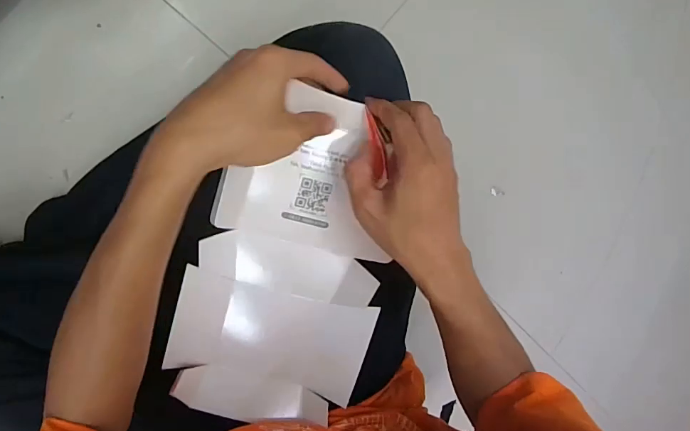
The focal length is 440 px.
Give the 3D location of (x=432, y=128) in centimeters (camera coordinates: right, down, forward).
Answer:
(6.7, -6.4, 32.1)

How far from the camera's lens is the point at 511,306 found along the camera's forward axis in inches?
25.95

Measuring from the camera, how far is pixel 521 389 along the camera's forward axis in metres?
0.338

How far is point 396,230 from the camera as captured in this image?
1.008 ft

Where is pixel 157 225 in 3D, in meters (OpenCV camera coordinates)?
(-0.107, 0.008, 0.236)

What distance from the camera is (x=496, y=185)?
0.643m

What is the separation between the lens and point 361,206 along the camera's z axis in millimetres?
317

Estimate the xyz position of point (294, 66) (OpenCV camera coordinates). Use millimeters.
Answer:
(-33, -101, 283)

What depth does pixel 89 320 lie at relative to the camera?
23.2 centimetres

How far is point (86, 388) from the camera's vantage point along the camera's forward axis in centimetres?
23.6

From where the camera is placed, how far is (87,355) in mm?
234

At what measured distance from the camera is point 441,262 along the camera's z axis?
0.313 m

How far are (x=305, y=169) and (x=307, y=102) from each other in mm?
55
